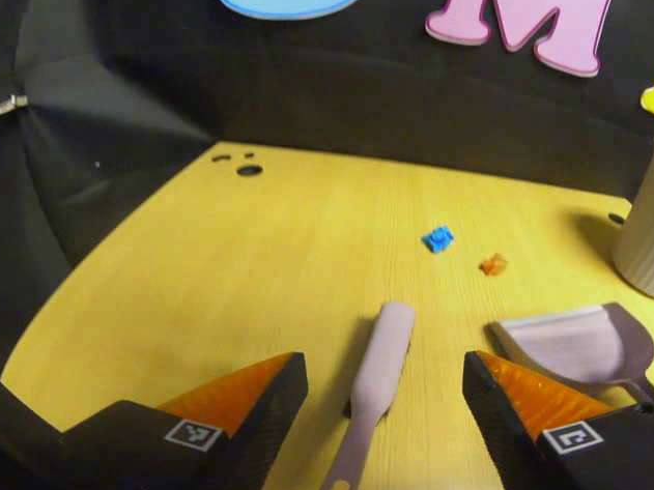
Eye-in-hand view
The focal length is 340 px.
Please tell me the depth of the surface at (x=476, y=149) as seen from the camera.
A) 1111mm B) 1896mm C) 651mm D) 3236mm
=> C)
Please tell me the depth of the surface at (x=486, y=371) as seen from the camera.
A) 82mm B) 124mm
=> B)
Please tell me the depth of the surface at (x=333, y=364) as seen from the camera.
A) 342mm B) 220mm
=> A)
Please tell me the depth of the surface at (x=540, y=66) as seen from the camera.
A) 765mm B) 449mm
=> B)
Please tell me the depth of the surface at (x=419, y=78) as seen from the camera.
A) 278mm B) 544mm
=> B)
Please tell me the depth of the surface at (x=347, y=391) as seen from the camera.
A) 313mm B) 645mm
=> A)
